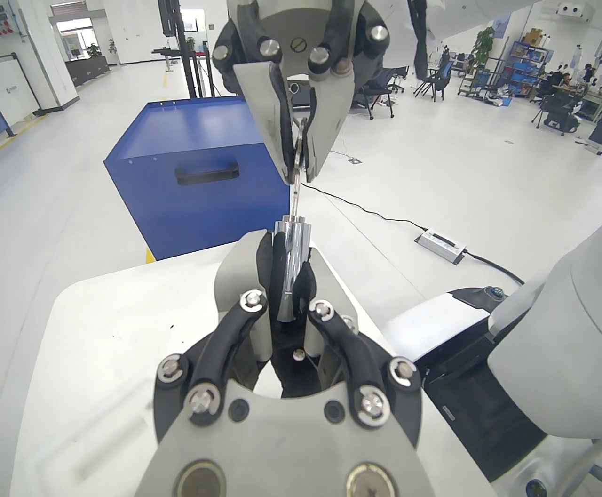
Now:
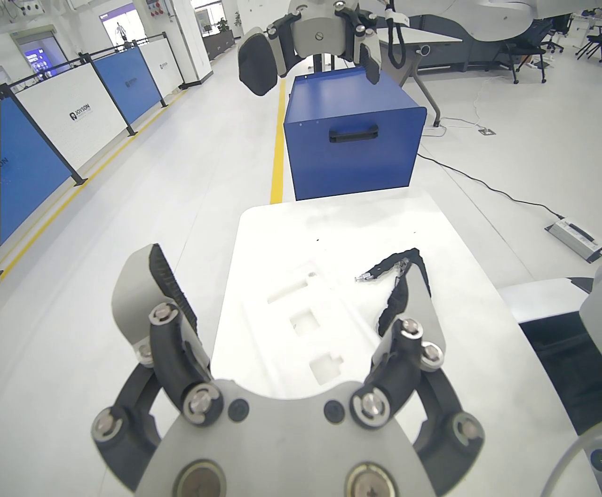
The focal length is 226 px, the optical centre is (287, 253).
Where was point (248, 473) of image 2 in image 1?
on the gripper
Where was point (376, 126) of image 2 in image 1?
[235, 163]
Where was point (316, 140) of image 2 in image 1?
[159, 181]
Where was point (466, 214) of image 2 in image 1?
[350, 237]
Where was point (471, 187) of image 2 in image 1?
[350, 211]
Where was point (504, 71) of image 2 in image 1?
[361, 109]
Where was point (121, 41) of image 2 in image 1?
out of view
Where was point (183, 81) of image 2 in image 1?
[39, 106]
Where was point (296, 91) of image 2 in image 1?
[142, 120]
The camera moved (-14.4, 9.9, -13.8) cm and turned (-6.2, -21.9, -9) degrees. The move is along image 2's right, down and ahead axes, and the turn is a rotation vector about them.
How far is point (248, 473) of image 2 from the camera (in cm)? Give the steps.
Same point in image 1: it moves with the camera, so can't triangulate
Depth ≈ 4.7 cm
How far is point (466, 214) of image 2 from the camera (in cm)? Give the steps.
Same point in image 1: (350, 237)
Lens distortion: too large to triangulate
Depth ≈ 141.3 cm
